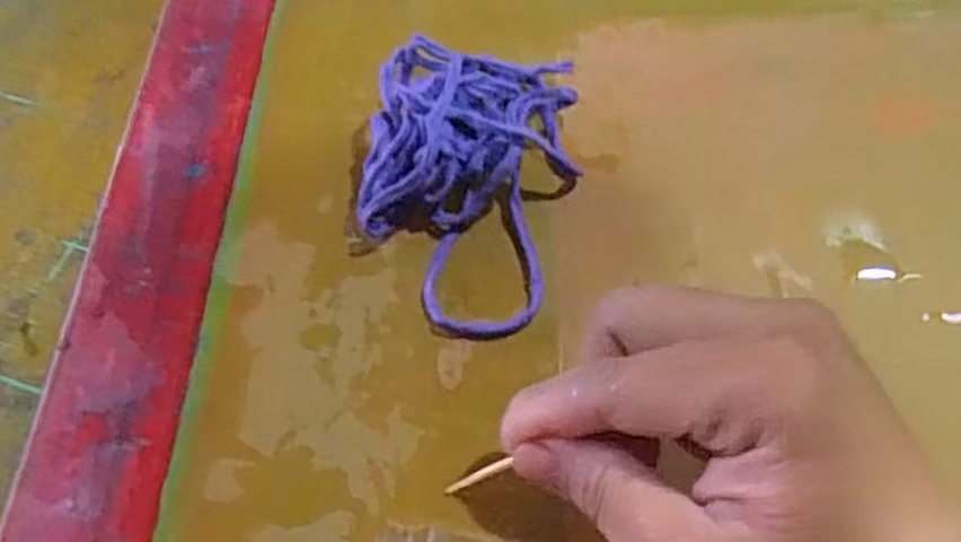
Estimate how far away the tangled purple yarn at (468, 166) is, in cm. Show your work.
Edges: (466, 53), (466, 339)
True span ≈ 8.7 cm
Span in pixels = 339 − 53 = 286 px
Focal length ≈ 880 px
Distance from the camera = focal length × true span / span in pixels = 880 × 8.7 / 286 = 26.8 cm
